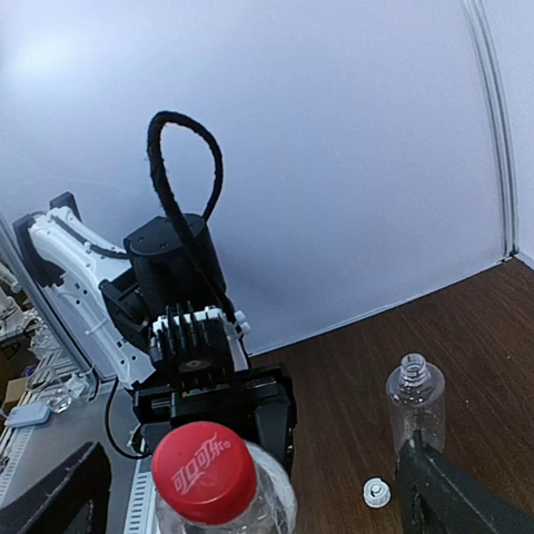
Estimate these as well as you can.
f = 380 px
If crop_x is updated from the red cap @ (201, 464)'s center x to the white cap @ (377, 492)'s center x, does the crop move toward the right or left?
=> right
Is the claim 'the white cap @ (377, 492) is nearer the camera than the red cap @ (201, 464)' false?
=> yes
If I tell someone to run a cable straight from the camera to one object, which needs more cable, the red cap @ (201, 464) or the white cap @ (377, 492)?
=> the white cap
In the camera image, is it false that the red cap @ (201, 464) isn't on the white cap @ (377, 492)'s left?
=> yes
